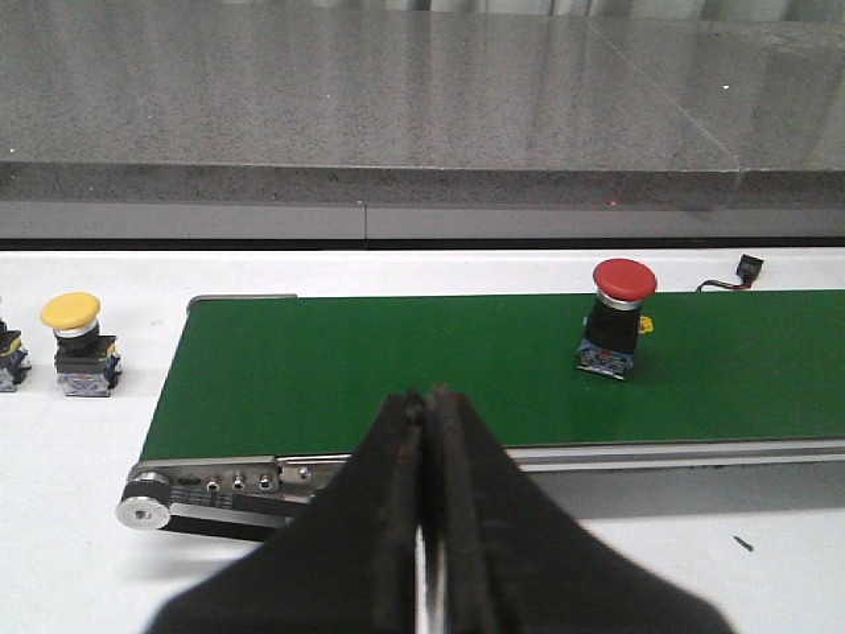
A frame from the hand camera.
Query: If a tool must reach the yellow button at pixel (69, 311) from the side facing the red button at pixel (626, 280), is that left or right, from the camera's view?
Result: right
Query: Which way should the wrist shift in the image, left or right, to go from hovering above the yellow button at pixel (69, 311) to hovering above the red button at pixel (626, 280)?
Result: right
